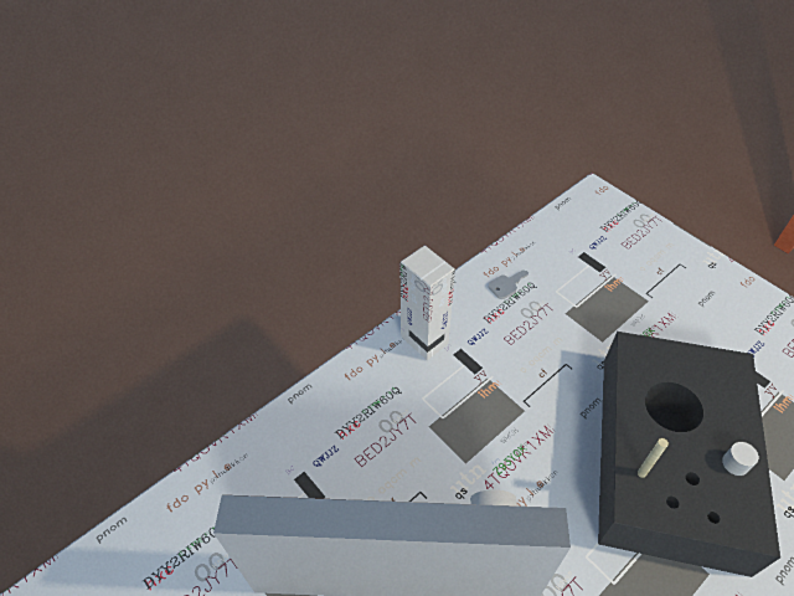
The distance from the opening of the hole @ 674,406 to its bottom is 0.03m.
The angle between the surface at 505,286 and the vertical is 90°.
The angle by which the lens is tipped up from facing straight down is 38°.
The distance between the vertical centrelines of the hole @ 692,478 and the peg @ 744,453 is 0.03m.
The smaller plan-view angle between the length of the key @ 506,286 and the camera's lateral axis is 35°.
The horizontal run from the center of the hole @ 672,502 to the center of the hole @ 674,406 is 0.07m.
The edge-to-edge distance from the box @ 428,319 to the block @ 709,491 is 0.13m.
